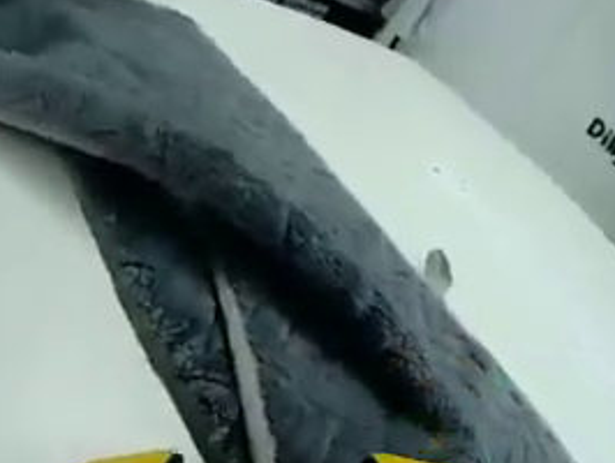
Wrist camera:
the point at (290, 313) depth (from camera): 177 mm.
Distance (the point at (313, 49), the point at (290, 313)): 522 mm.
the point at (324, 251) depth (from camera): 172 mm.
